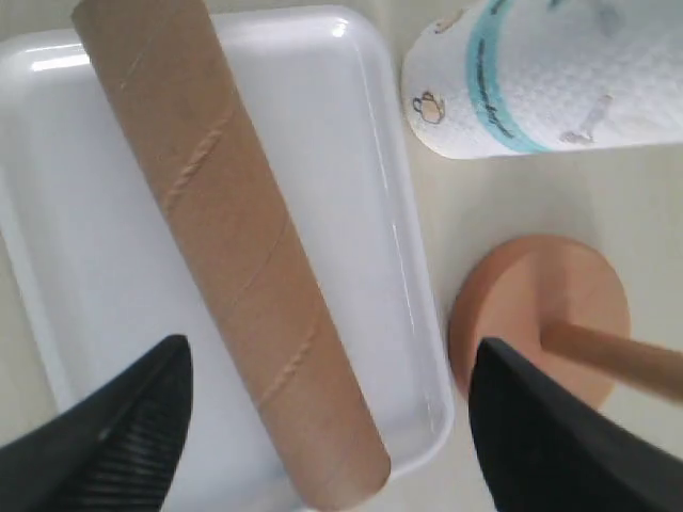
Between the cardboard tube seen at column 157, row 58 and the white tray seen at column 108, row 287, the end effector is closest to the cardboard tube.
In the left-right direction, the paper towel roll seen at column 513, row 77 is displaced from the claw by 7.4 cm to the right.
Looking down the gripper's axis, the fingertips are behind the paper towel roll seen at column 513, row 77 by 12.5 cm.
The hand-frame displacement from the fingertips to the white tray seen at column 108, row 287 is 10.6 cm to the left, 3.7 cm down and 12.2 cm forward.
